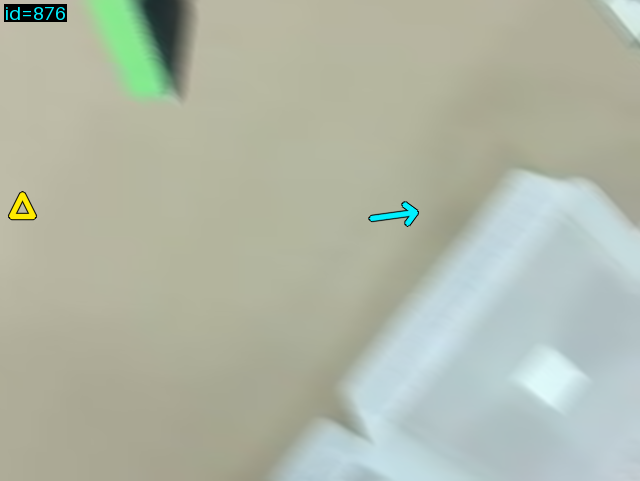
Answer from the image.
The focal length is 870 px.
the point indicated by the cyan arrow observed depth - 558 millimetres.
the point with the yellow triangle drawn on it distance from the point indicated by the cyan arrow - 243 millimetres.
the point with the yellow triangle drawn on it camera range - 480 millimetres.
